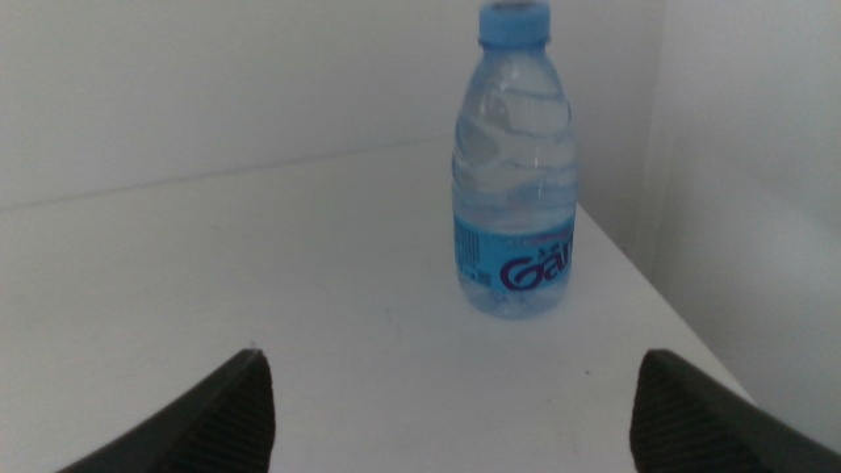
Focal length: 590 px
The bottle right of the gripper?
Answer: yep
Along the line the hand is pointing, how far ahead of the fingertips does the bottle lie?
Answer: 0.172 m
